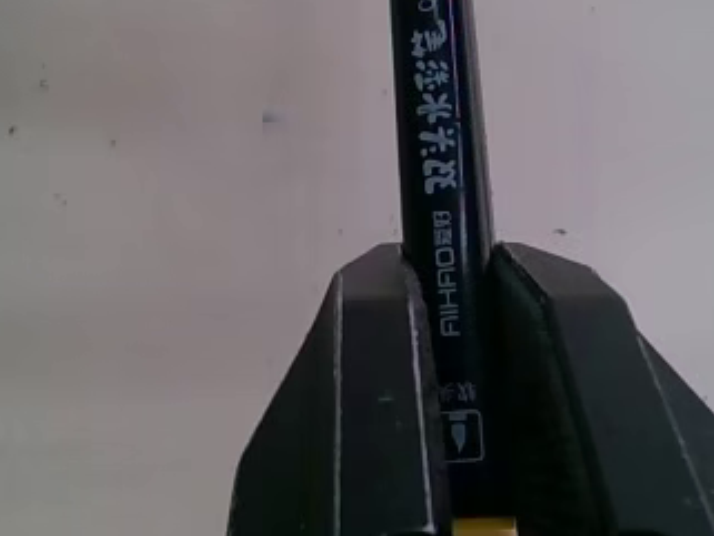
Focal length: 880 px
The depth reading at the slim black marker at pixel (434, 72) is ten centimetres.
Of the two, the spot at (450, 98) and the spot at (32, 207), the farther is the spot at (32, 207).
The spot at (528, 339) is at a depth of eight centimetres.
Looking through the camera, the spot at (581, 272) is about nine centimetres away.
